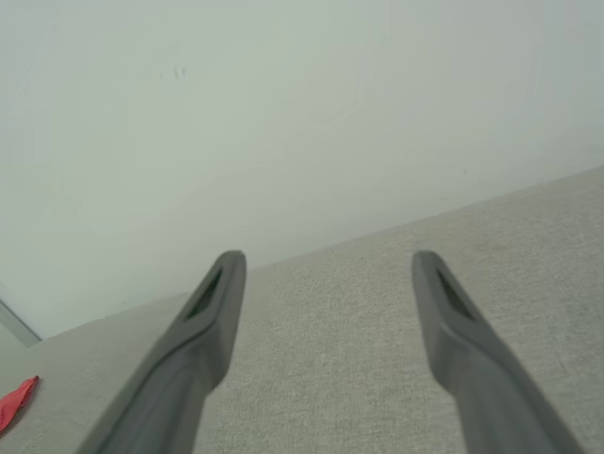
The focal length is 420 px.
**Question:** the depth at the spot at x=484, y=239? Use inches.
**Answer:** 14.3

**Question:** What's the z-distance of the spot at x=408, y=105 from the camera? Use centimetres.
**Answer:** 54.9

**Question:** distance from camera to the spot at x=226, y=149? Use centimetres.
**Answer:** 63.0

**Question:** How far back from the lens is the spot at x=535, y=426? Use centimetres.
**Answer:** 6.1

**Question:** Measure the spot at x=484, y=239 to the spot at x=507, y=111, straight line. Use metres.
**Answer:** 0.253

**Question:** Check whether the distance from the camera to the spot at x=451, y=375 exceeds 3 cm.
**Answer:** Yes.

